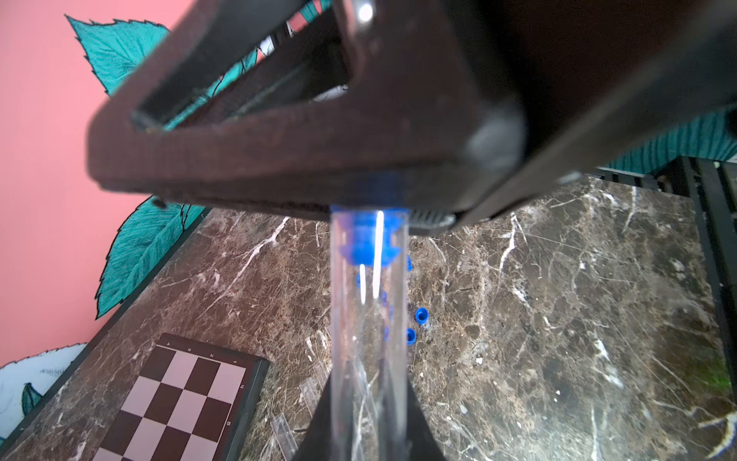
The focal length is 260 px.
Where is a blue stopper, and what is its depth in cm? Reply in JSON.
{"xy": [420, 315], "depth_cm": 32.4}
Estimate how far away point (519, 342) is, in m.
0.304
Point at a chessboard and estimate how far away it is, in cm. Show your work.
Pixel: (185, 413)
Endpoints: (128, 394), (247, 430)
Span in the image = sqrt((247 - 128)^2 + (430 - 394)^2) = 124 px
Physical span ≈ 14.6 cm
Depth = focal length * physical span / span in the image = 260 * 14.6 / 124 = 30.6 cm
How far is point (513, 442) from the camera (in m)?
0.259
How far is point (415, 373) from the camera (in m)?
0.300
